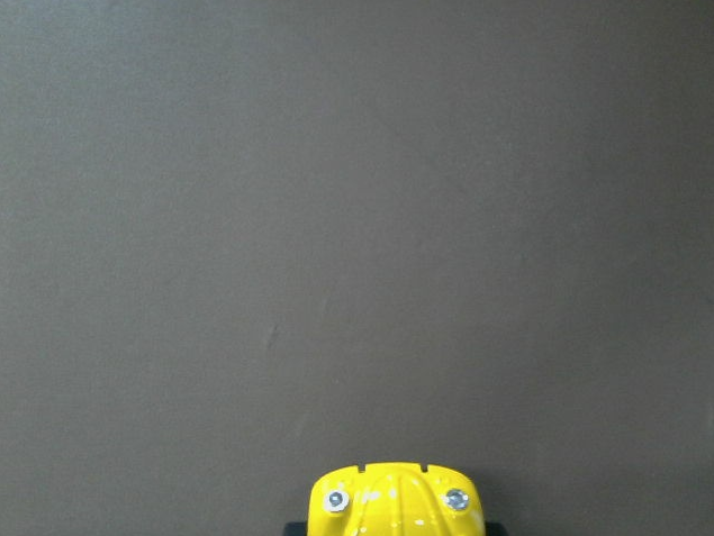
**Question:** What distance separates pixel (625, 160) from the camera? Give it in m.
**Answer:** approx. 0.194 m

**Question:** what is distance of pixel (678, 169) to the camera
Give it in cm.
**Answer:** approx. 19.5 cm

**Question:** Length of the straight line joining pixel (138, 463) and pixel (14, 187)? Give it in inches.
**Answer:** approx. 4.1 in

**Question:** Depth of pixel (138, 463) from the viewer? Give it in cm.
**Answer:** approx. 17.2 cm

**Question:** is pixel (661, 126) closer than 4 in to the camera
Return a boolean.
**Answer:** false

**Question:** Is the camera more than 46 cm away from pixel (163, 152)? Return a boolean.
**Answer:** false

